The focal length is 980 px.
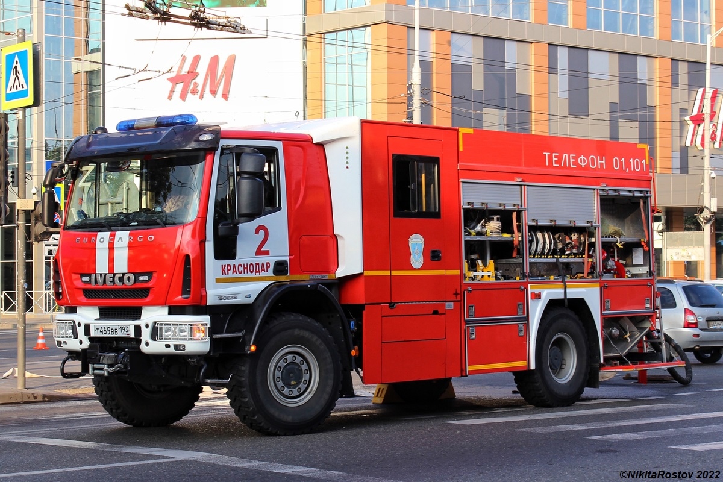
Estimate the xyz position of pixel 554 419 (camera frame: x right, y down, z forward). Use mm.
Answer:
(2112, 1947, 10672)

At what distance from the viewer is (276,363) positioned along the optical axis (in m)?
9.39

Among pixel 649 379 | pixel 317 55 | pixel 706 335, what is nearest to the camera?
pixel 649 379

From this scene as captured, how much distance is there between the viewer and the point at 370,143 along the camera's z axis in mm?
10242

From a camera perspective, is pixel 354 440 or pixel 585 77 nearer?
pixel 354 440

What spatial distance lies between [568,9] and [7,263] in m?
28.3

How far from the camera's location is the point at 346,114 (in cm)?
4103

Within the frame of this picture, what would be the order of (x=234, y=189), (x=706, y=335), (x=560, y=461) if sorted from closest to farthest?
(x=560, y=461) → (x=234, y=189) → (x=706, y=335)

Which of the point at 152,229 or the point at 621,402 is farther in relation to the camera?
the point at 621,402

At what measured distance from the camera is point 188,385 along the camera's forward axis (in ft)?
31.3

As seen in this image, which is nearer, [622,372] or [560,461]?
[560,461]

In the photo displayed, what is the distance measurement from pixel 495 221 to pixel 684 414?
3.05 metres

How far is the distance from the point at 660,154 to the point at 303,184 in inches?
1552

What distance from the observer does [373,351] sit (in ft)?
33.1

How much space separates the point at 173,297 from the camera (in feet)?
29.0

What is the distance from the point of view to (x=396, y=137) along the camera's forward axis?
10500 millimetres

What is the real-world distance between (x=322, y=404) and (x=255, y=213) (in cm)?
203

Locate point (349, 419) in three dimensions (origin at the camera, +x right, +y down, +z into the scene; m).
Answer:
(-0.14, 2.01, 10.99)

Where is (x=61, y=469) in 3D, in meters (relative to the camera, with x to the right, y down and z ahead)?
(-2.30, 1.75, 7.48)

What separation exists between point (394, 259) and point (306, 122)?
1.72 meters

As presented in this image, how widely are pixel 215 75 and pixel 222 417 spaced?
34.1 m

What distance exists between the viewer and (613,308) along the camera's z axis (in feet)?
42.0

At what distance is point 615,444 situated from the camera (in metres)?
8.66
